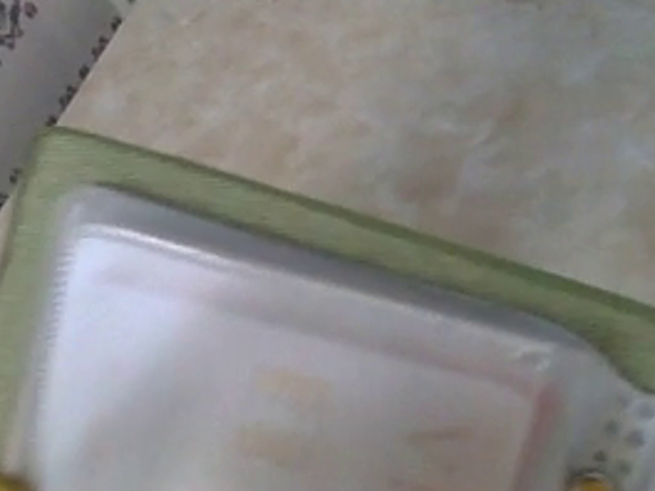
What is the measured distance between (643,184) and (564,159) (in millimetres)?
46

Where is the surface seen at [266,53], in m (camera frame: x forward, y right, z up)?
(0.699, -0.044, 0.135)

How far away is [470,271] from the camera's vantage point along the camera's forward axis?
0.374 ft

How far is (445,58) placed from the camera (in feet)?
2.015

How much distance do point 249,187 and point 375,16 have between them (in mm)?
573

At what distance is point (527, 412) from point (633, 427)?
0.039 ft

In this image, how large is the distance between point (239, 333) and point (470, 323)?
0.086 feet

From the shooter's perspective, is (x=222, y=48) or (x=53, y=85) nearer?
(x=222, y=48)

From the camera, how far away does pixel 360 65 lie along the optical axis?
64.5 cm

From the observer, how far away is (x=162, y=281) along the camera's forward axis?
0.113m

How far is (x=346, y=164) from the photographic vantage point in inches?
23.44

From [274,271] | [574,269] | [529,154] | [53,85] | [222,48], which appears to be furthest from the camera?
[53,85]

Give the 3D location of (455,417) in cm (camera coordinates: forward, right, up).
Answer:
(11.3, 1.4, -2.0)

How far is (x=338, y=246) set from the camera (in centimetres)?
11.5

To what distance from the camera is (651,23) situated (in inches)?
21.89

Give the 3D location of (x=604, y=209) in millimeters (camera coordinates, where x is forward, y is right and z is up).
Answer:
(497, 134, 17)

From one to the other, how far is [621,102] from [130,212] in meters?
0.459

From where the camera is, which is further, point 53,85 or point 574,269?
point 53,85

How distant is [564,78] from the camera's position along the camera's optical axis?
561mm

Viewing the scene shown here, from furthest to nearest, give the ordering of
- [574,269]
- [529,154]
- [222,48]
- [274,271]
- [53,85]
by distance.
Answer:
[53,85] > [222,48] > [529,154] > [574,269] > [274,271]

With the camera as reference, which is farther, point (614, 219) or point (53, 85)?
point (53, 85)

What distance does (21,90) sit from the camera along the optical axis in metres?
0.821

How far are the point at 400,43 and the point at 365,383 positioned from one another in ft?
1.797
